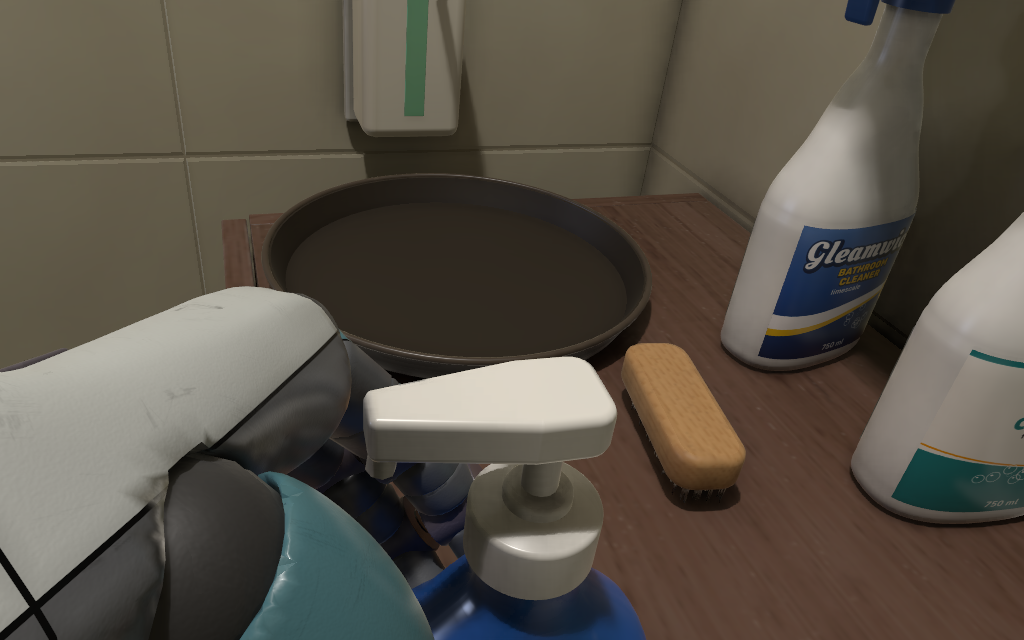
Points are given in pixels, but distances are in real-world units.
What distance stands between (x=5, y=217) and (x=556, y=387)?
61.7cm

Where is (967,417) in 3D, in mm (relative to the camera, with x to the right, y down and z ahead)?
(198, 42, 319)

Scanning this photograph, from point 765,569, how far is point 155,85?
0.551m

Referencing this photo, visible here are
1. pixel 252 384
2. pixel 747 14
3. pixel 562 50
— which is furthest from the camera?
pixel 562 50

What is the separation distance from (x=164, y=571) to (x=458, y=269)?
17.09 inches

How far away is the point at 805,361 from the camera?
45.1cm

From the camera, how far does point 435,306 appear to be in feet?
1.538

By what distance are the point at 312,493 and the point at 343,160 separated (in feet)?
1.953

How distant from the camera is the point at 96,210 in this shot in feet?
2.010

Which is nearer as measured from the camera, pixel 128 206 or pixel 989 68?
pixel 989 68

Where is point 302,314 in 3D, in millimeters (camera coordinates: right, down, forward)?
(-41, -1, 143)

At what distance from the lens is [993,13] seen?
41.4 centimetres

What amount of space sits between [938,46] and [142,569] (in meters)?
0.513

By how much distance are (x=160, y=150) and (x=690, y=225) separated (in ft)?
1.460

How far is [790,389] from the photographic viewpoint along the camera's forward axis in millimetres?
440

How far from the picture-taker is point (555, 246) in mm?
558

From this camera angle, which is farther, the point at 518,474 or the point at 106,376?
the point at 518,474

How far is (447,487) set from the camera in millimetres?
208

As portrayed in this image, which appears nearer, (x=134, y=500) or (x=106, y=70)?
(x=134, y=500)

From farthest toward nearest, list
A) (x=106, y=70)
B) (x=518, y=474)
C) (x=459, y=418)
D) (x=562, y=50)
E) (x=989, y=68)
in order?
(x=562, y=50)
(x=106, y=70)
(x=989, y=68)
(x=518, y=474)
(x=459, y=418)

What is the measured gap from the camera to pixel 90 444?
82mm

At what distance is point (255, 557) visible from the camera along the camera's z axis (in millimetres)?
90

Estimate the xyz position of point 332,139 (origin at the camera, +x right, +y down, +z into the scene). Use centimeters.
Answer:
(-15.8, -15.9, 64.7)
